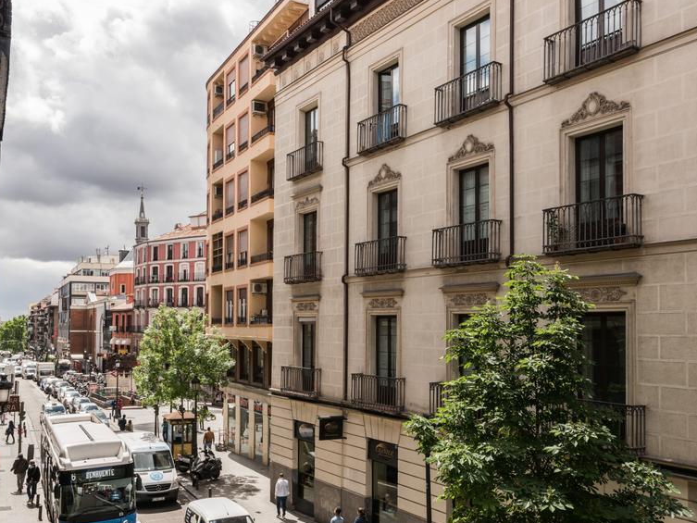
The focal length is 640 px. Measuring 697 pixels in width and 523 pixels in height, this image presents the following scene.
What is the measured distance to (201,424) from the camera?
3720cm

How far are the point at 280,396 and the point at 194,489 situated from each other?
6214 mm

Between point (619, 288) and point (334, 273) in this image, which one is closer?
point (619, 288)

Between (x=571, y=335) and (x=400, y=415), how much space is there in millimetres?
8688

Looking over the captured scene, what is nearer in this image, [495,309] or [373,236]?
[495,309]

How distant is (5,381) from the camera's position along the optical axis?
72.0 feet

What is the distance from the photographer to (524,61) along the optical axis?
1612 centimetres

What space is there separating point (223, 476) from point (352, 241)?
14072 millimetres

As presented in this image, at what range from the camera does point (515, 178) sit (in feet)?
52.6

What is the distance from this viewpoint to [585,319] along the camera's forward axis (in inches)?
561

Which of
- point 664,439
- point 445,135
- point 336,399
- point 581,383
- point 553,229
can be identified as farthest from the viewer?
point 336,399

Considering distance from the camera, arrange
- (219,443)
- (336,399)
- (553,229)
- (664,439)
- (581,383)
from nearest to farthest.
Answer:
(581,383) < (664,439) < (553,229) < (336,399) < (219,443)

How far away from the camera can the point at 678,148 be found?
12.7m

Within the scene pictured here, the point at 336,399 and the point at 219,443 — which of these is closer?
the point at 336,399

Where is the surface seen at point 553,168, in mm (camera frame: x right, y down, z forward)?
(4721, -2127, 15098)

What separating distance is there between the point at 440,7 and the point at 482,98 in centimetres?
343

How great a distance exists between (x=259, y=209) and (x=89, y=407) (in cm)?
2307

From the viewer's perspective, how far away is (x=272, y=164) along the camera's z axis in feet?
102

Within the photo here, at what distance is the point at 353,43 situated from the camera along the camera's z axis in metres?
22.3

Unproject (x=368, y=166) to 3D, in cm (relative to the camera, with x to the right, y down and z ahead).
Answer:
(65, -310, 2105)

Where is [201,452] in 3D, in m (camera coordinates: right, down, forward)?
(-7.53, 9.76, 32.34)

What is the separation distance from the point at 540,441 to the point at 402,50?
529 inches

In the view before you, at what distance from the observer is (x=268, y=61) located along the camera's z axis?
88.0ft
